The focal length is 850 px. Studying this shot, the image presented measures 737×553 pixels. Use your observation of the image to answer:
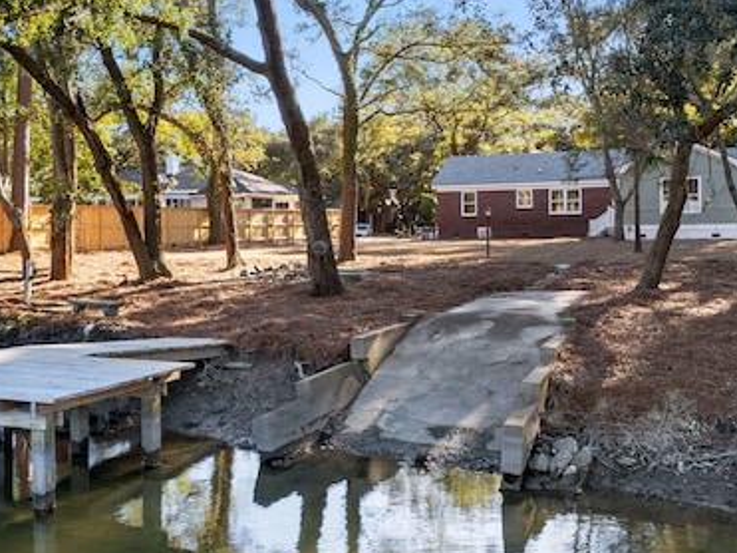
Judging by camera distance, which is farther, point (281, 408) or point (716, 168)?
point (716, 168)

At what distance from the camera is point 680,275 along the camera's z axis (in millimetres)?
17595

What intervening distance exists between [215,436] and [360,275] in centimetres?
737

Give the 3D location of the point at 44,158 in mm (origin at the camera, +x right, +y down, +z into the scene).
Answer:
(-13654, -4980, 35193)

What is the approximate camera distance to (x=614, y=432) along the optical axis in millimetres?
9453

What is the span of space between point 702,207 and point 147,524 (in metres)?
29.5

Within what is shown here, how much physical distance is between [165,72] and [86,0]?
12.4 feet

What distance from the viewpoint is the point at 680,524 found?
805 centimetres

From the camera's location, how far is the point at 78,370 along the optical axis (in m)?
9.73

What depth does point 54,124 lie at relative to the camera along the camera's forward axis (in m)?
16.8

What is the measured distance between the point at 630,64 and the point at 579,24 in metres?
8.39

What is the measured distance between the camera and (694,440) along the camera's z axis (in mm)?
9149

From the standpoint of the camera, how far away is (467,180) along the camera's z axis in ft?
128

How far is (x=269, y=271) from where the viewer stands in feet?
64.3

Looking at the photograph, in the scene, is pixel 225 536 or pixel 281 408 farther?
pixel 281 408

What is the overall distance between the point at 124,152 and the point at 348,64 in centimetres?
2153

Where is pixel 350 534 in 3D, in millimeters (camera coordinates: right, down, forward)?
(-174, 2387, 8079)

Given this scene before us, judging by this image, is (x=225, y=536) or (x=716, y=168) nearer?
(x=225, y=536)

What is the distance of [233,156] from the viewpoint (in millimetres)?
25949

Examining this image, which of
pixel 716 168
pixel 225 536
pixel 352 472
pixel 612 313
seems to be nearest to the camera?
pixel 225 536

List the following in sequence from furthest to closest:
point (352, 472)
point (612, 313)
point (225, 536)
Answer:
point (612, 313)
point (352, 472)
point (225, 536)

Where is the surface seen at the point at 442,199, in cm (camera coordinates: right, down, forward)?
(337, -355, 3940)

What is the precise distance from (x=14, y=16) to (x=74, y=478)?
6066 millimetres
